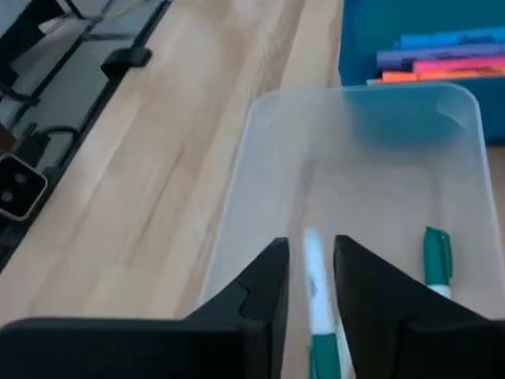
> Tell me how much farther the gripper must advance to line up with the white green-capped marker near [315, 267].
8.5 cm.
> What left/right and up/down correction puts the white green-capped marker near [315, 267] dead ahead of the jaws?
Right by 1.4 cm, down by 6.2 cm.
